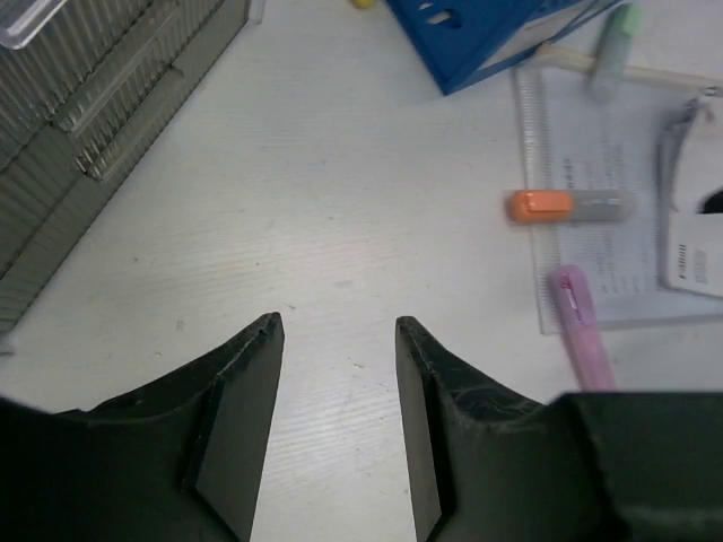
With pixel x growing to the right, is the gripper's x-coordinate larger or smaller than the pink highlighter at [568, 282]'s in the camera image?
=> smaller
If a plan requires the pink highlighter at [568, 282] to be right of the gripper in the camera view, is that requirement met?
=> yes
